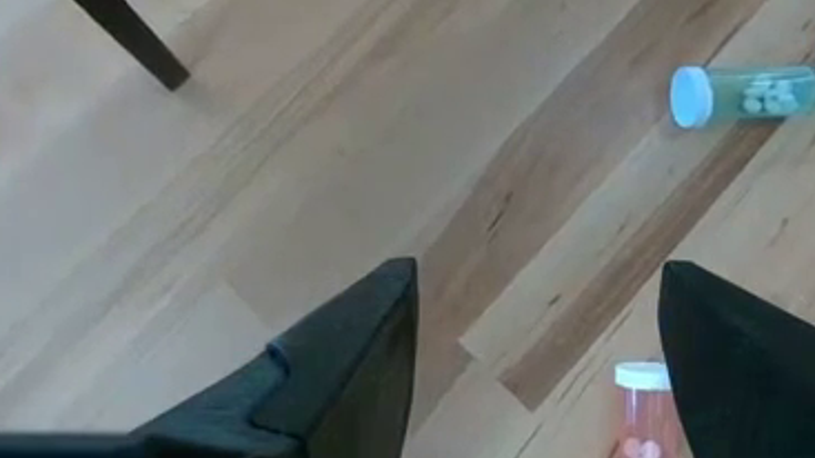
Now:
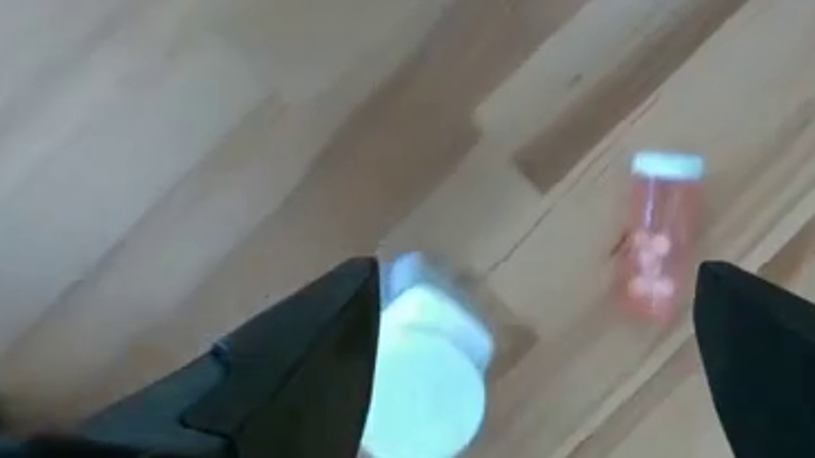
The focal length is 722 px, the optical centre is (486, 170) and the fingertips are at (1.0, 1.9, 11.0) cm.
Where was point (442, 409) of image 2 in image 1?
out of view
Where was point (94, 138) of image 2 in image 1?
[113, 386]
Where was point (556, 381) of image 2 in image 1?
out of view
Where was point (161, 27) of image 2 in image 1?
[175, 279]
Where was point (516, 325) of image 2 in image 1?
out of view
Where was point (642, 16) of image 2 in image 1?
[609, 237]
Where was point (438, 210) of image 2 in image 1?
[432, 436]
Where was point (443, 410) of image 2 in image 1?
out of view
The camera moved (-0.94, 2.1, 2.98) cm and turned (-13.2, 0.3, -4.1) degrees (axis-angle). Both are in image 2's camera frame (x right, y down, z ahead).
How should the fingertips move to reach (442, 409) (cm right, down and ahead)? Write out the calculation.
Match in image 1: out of view, so can't triangulate
Estimated depth ~ 20.1 cm
Right of the camera = (x - centre x) * depth / focal length = (442 - 486) * 20.1 / 722 = -1.2 cm
Down from the camera = (y - centre y) * depth / focal length = (409 - 170) * 20.1 / 722 = 6.7 cm
From the fingertips = (right, down, depth) - fingertips = (-1.2, 6.7, 20.1) - (1.0, 1.9, 11.0) = (-2.2, 4.8, 9.1) cm
If I closed now, would that point be between the fingertips? no
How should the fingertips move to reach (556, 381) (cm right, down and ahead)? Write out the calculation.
Match in image 1: out of view, so can't triangulate
Estimated depth ~ 29.3 cm
Right of the camera = (x - centre x) * depth / focal length = (556 - 486) * 29.3 / 722 = 2.8 cm
Down from the camera = (y - centre y) * depth / focal length = (381 - 170) * 29.3 / 722 = 8.6 cm
From the fingertips = (right, down, depth) - fingertips = (2.8, 8.6, 29.3) - (1.0, 1.9, 11.0) = (1.8, 6.7, 18.3) cm
If I closed now, would that point be between the fingertips? no
